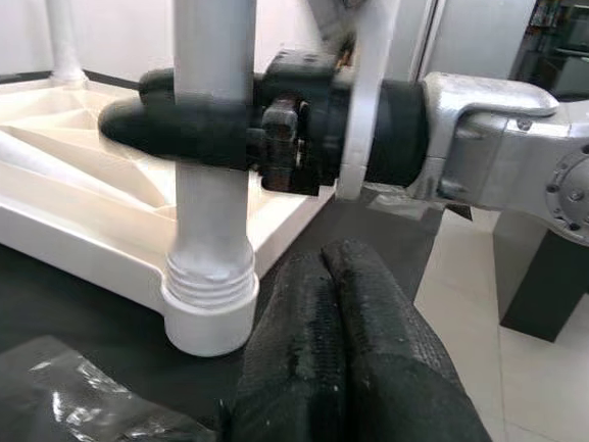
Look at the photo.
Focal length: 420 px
Question: The surface at column 58, row 60 vs the surface at column 225, row 257, which is nearer the lens?
Answer: surface at column 225, row 257

Question: What depth would a depth sensor at the camera report for the surface at column 22, row 209, in meters? No need to be exact. Digits only.
Answer: 0.30

Question: How distant is the surface at column 22, row 209 from the surface at column 225, row 257, in meters? No need to be exact. Digits only.
Answer: 0.17

Question: How far away from the viewer does the surface at column 208, row 316 sit, in meters? No need to be exact. Digits only.
Answer: 0.24

Question: For this image, determine the depth of the surface at column 481, row 88. Measure in meters. No need to be exact. Digits only.
Answer: 0.17

Question: Camera-to-surface at column 278, row 309 range, in meters? No need to be exact. Digits only.
Answer: 0.07

Question: please estimate depth for the surface at column 47, row 311
Measure in meters. No need to be exact. Digits only.
Answer: 0.26

